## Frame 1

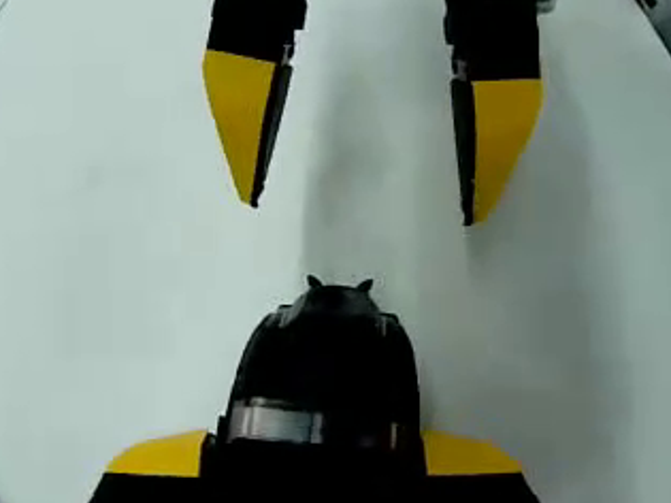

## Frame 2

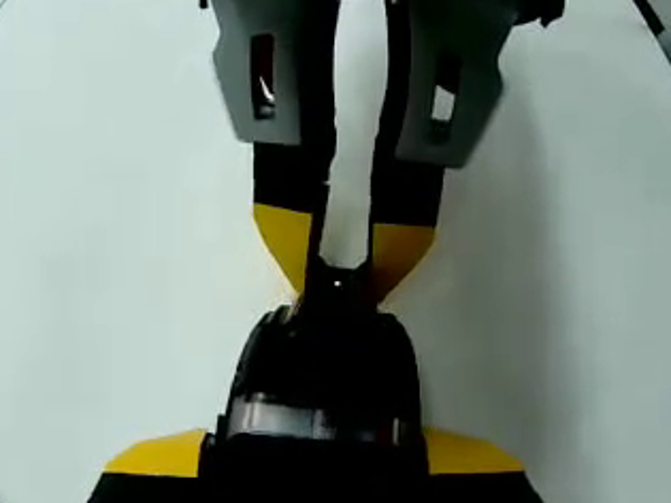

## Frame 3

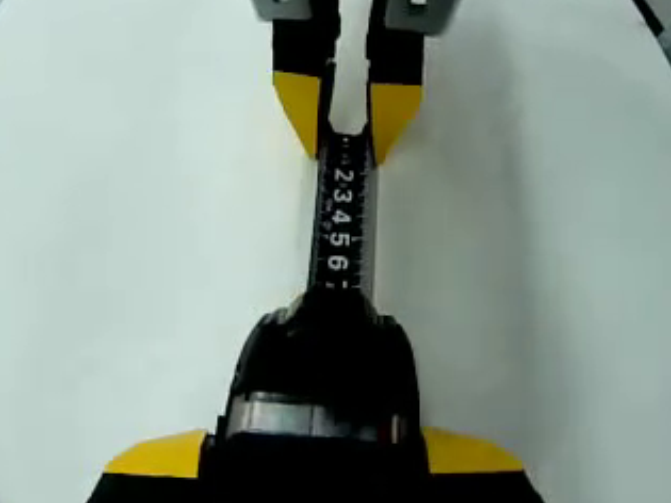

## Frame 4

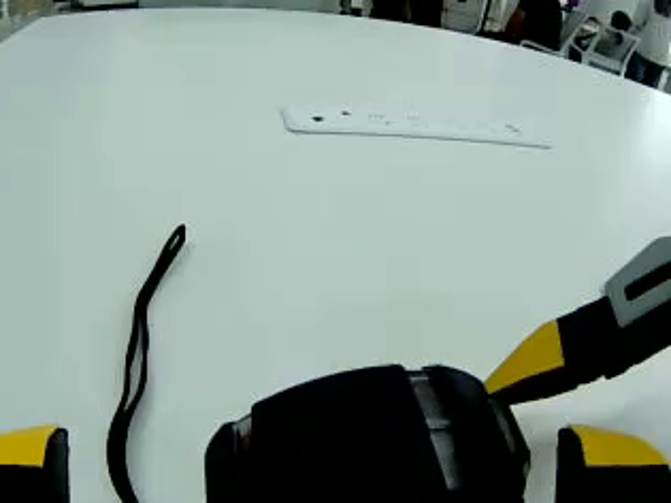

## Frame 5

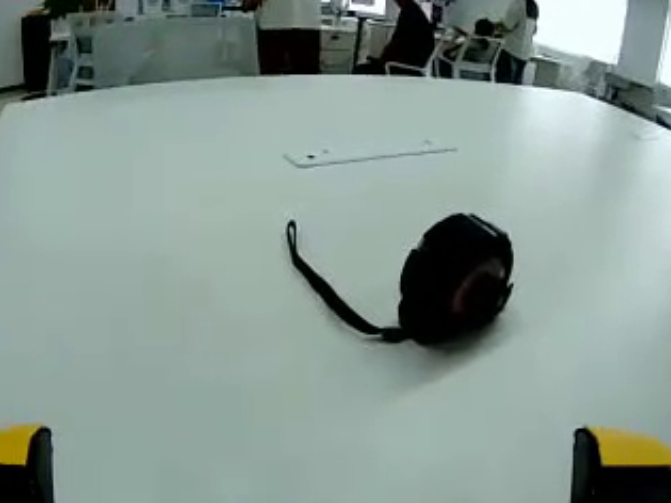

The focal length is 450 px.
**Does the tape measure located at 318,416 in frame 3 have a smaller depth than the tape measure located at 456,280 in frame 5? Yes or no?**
yes

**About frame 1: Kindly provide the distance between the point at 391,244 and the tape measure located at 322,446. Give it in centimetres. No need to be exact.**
around 12 cm

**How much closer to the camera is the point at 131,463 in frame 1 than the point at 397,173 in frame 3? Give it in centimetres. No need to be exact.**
12 cm

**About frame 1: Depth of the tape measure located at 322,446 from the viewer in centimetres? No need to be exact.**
around 8 cm

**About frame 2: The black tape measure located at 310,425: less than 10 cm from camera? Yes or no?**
yes

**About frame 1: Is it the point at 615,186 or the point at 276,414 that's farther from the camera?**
the point at 615,186

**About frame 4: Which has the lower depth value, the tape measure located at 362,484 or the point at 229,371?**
the tape measure located at 362,484

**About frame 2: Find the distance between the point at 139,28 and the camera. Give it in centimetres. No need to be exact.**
around 25 cm

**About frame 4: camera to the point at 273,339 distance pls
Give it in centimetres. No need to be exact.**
around 20 cm

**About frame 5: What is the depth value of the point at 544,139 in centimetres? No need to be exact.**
around 92 cm

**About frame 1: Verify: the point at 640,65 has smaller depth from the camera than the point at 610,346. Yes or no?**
no

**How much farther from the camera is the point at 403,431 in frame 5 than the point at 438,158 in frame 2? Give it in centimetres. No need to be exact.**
12 cm

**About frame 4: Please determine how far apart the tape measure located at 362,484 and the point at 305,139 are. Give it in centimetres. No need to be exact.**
around 33 cm

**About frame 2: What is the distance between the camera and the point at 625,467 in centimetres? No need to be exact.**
around 15 cm

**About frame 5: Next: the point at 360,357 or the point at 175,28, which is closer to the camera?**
the point at 360,357

